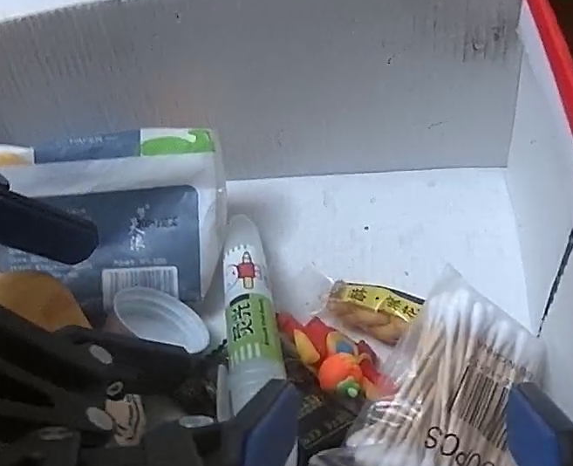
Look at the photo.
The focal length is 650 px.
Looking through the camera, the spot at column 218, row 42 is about 0.260 metres away.
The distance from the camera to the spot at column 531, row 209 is 0.243 metres.
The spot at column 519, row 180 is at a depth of 0.268 metres.
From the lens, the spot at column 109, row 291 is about 0.253 metres away.
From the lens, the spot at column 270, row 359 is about 0.205 metres away.
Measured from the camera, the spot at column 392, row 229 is 0.286 metres away.
